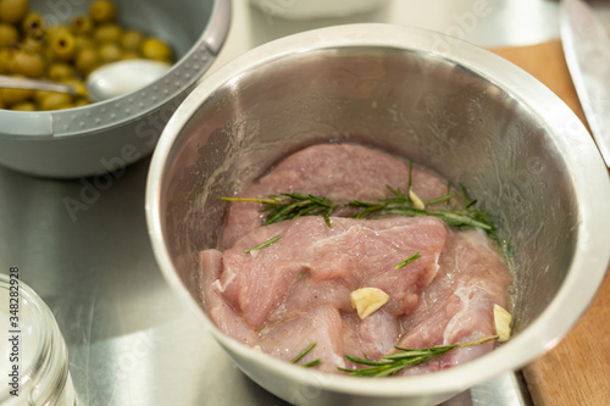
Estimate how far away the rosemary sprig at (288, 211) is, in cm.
56.1
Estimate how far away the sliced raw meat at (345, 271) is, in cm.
53.1
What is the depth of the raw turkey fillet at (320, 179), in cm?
57.5
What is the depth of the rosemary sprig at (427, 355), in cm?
50.0
